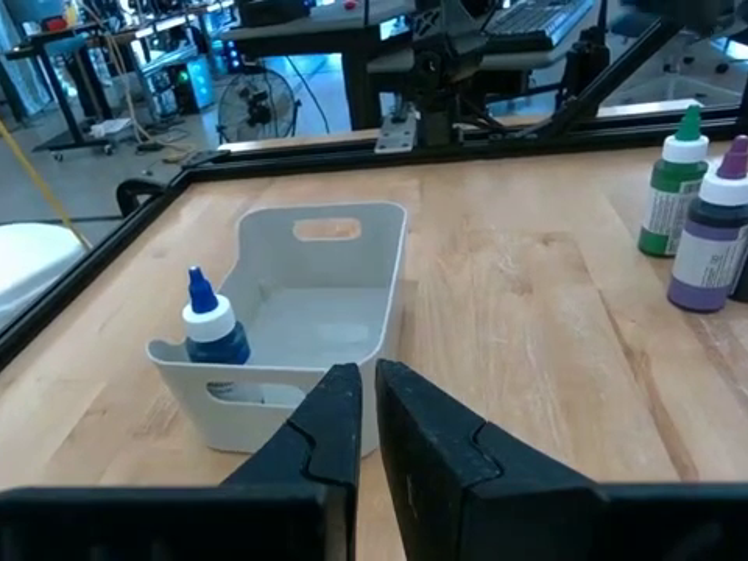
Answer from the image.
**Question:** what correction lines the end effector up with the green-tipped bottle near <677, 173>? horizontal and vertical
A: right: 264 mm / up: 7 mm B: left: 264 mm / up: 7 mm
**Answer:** A: right: 264 mm / up: 7 mm

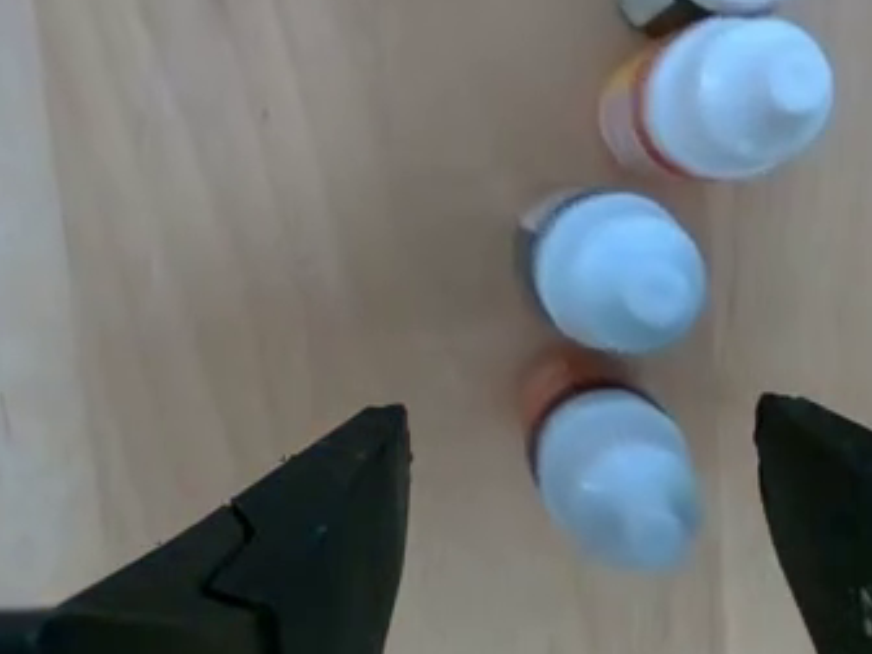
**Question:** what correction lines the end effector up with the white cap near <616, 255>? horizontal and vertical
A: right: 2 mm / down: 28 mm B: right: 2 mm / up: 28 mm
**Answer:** B: right: 2 mm / up: 28 mm

